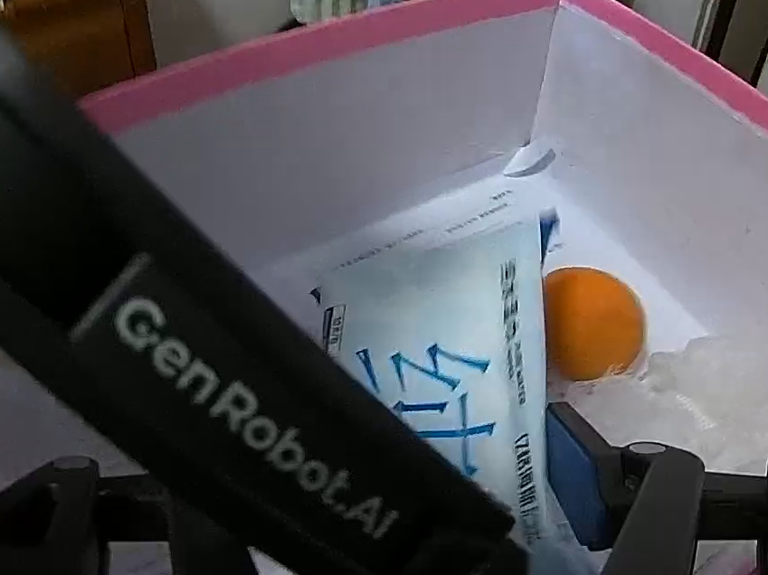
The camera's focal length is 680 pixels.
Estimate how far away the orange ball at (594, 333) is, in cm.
25.8
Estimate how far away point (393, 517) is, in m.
0.081
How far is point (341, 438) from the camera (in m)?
0.076
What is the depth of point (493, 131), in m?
0.311
